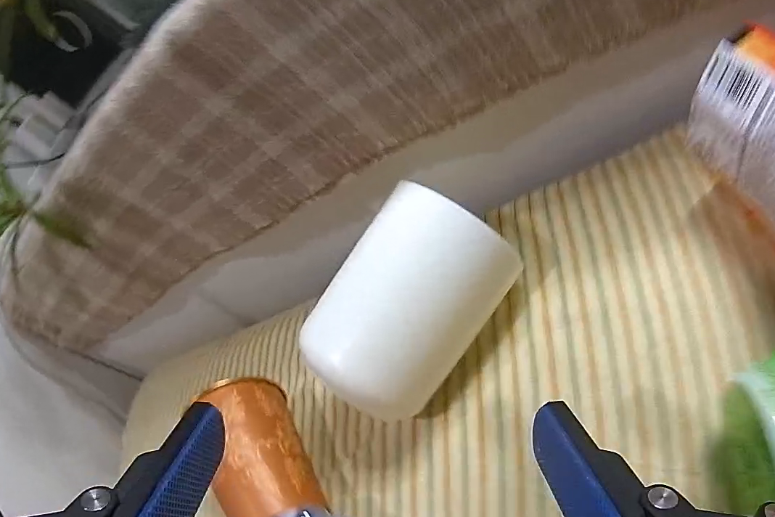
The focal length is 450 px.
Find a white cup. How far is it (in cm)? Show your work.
Location: (429, 272)
Edge pixels: (339, 397), (470, 212)
Apparent span = sqrt((470 - 339)**2 + (397 - 212)**2) = 227 px
Physical span ~ 9.5 cm
Distance from the camera = focal length * physical span / apparent span = 450 * 9.5 / 227 = 18.8 cm
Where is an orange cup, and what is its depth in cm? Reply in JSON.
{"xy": [264, 479], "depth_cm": 20.1}
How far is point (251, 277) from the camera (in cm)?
33.7
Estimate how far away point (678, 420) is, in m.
0.142
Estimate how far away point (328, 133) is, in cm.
22.7
